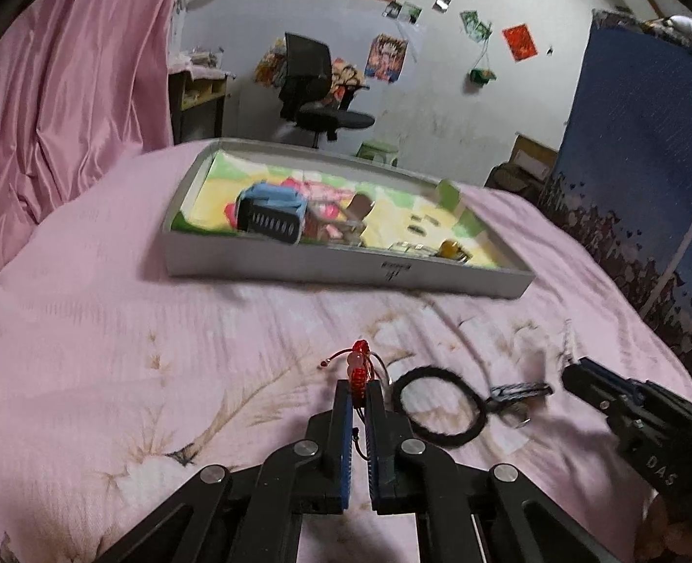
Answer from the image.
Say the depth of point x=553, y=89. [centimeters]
184.1
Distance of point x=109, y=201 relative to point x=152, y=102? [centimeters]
67.7
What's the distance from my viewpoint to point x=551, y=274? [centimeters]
33.2
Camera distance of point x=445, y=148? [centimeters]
214.2
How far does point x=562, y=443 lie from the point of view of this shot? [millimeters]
131
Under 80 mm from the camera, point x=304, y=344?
No
